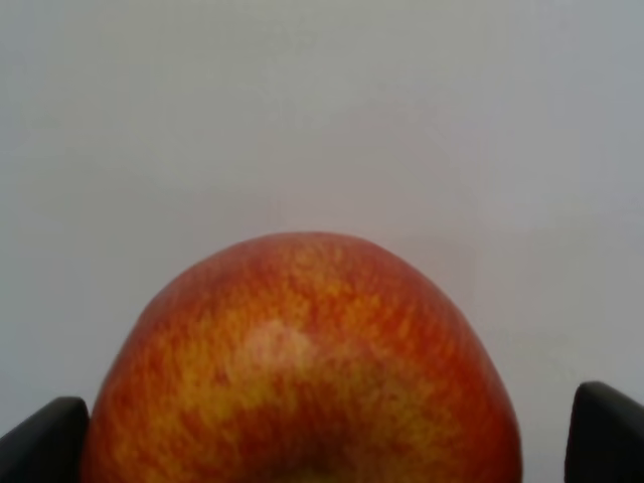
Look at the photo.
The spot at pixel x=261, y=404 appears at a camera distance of 9cm.
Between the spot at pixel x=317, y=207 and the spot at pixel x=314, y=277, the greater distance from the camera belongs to the spot at pixel x=317, y=207.
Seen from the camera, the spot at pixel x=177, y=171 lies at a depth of 14cm.
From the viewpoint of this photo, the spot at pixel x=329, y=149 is 14cm away.
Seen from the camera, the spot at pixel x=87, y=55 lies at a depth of 14cm.
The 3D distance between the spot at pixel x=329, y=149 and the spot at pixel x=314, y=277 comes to 5cm.
